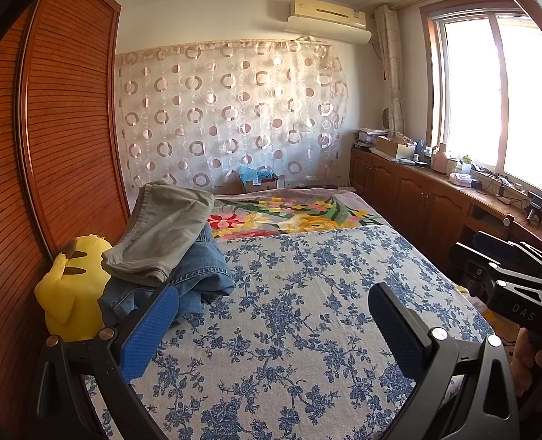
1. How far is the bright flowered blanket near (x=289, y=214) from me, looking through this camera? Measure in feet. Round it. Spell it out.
four feet
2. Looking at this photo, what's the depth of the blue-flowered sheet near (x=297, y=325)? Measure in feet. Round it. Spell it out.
one foot
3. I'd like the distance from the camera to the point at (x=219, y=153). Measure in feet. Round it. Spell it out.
seven feet
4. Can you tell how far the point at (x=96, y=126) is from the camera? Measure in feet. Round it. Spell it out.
three feet
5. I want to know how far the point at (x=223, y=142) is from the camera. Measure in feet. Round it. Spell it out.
seven feet
